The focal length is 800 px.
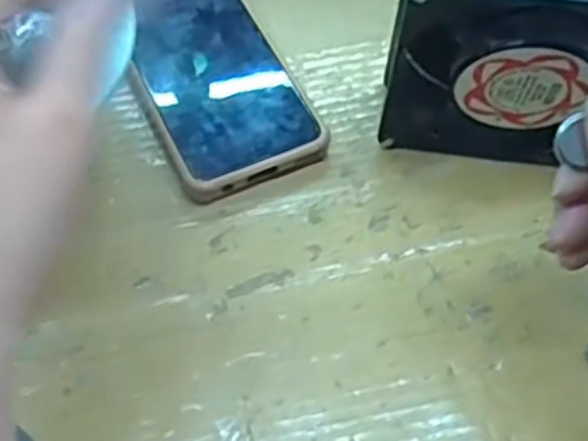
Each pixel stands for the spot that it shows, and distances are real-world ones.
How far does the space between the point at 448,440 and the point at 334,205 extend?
126 mm

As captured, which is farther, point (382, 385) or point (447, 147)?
point (447, 147)

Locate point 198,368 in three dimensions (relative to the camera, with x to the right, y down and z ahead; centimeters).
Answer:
(-4.3, 6.7, 35.9)

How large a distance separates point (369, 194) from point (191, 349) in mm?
120

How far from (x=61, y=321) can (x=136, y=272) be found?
4.3 centimetres

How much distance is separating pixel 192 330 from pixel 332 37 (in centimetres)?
19.7

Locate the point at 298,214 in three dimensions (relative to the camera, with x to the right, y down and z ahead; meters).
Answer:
(0.002, -0.003, 0.401)

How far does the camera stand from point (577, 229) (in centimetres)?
30.4

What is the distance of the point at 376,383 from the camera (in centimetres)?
35.5

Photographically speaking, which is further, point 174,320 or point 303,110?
point 303,110

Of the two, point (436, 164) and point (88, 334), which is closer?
point (88, 334)

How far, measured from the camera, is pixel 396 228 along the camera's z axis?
15.75 inches

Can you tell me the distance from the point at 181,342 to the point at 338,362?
7.2cm

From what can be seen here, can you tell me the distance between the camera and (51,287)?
372 millimetres

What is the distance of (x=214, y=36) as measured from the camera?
1.463 feet

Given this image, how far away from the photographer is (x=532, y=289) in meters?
0.38

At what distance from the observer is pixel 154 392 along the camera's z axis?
35.3 centimetres

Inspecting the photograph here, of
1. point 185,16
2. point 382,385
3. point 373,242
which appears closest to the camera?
point 382,385

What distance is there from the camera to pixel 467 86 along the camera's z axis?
0.37m

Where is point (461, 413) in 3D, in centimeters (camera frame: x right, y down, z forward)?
(7.2, 8.4, 35.0)

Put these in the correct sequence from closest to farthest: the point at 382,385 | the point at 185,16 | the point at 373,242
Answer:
the point at 382,385, the point at 373,242, the point at 185,16

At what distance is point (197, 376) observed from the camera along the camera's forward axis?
357 mm

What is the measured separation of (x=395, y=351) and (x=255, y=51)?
182mm
